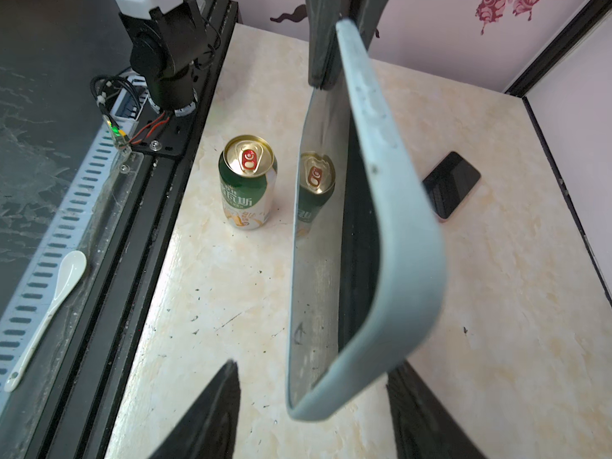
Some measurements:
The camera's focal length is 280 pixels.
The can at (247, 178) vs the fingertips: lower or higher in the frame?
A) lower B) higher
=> B
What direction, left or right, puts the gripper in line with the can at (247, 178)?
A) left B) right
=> A
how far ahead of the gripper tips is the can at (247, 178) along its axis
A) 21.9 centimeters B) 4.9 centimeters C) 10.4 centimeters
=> A
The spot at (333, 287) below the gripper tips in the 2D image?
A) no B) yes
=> A
